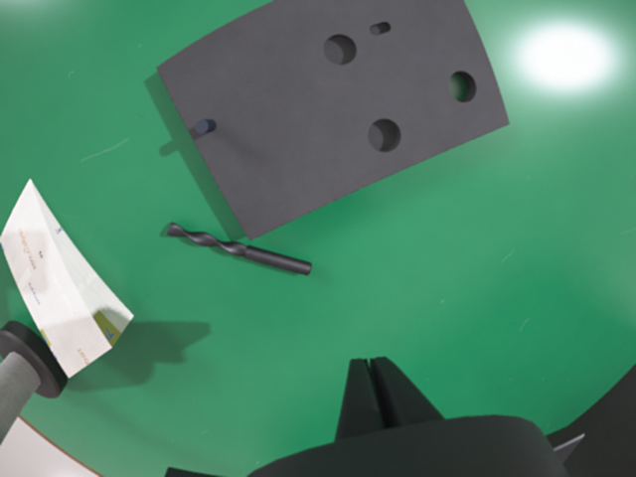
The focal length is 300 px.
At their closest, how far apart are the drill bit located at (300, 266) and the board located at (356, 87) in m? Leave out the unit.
0.005
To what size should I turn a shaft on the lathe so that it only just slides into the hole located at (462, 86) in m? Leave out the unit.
0.016
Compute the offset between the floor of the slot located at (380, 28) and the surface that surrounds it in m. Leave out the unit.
0.004
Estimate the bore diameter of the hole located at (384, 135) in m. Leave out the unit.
0.016
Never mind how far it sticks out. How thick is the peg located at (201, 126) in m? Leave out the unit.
0.006
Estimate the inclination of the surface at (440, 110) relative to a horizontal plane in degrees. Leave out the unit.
0
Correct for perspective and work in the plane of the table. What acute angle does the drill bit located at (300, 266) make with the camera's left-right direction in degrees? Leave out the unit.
19
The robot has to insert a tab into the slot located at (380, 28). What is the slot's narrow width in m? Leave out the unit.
0.005
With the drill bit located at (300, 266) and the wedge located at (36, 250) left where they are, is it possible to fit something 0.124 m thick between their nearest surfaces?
No.
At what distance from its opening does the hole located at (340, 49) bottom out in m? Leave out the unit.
0.005
